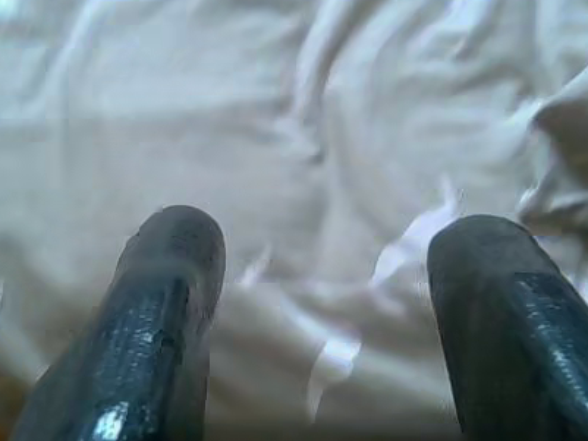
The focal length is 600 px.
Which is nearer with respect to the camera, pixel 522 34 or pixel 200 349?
pixel 200 349

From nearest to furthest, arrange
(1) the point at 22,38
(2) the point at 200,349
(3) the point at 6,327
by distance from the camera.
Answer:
(2) the point at 200,349 < (3) the point at 6,327 < (1) the point at 22,38

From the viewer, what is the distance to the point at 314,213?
0.32 meters

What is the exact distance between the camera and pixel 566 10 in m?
0.36

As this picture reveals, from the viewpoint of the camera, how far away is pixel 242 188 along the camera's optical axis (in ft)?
1.05

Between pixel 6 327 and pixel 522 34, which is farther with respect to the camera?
pixel 522 34

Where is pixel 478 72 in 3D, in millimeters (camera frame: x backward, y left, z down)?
(-344, -107, -86)

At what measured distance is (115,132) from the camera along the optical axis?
328 mm

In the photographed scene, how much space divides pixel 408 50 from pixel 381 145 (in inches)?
2.53

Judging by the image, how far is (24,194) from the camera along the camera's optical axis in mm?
316

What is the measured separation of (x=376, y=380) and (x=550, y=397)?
0.25 metres

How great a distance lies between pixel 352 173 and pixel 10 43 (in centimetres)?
21.6

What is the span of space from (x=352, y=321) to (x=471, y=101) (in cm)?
14.4

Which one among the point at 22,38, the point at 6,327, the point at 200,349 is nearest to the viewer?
the point at 200,349

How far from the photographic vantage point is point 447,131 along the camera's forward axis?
0.33 m

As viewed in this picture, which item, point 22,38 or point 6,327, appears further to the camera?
point 22,38

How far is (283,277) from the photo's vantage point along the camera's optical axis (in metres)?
0.31

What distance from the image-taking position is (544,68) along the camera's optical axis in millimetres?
347

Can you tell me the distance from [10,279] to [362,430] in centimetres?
20.1

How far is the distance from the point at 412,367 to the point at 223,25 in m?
0.22

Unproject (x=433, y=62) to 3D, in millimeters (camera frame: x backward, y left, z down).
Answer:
(-345, -81, -93)

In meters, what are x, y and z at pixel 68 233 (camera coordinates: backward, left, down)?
(-0.310, 0.120, 0.007)

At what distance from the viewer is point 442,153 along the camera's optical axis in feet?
1.08
